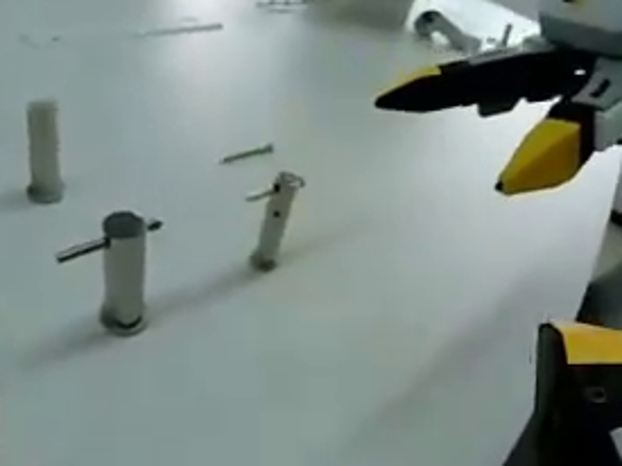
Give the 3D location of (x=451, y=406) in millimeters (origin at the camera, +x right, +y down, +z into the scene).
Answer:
(77, 97, 244)

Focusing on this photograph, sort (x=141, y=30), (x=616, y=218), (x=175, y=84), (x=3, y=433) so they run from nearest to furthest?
(x=3, y=433) → (x=175, y=84) → (x=141, y=30) → (x=616, y=218)

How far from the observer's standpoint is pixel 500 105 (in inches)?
11.61

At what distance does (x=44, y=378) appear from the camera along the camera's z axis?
0.630 ft

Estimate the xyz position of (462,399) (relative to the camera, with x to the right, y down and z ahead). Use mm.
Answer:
(85, 96, 249)

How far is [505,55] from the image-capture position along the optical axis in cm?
27.8

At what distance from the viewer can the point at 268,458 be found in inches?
7.86

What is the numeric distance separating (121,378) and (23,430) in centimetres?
5.4

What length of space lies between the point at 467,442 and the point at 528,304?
134 millimetres

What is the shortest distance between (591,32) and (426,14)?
2.489ft

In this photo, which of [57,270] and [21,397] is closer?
[21,397]

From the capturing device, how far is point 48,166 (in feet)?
0.866

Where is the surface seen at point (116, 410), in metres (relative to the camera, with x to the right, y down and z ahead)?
(-0.083, 0.084, 0.195)

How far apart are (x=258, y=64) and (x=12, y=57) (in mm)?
294

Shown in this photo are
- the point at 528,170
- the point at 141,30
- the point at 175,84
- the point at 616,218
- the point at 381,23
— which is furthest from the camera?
the point at 616,218

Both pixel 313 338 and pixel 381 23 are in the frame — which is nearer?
pixel 313 338

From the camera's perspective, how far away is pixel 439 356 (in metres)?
0.271

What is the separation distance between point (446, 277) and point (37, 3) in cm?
65.3

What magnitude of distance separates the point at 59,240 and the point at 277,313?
134 millimetres

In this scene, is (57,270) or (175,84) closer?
(57,270)

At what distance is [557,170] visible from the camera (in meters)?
0.211

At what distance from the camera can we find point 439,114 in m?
0.565

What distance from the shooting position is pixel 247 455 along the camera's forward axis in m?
0.198
